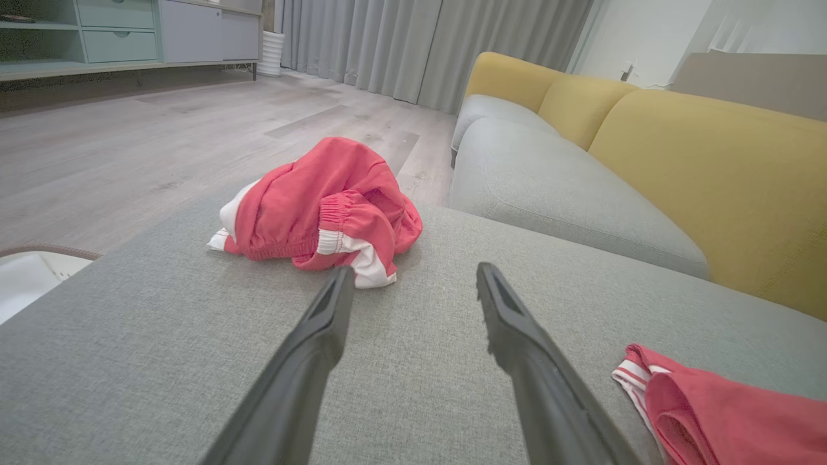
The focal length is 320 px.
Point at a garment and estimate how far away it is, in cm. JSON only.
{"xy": [325, 214], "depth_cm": 22.1}
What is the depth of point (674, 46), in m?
1.585
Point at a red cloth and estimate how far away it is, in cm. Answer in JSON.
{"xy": [722, 422], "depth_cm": 18.7}
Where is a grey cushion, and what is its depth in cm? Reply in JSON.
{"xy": [532, 183], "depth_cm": 74.3}
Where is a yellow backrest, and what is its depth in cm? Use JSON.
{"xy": [722, 160], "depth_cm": 78.7}
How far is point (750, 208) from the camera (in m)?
0.677
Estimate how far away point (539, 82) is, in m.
2.569
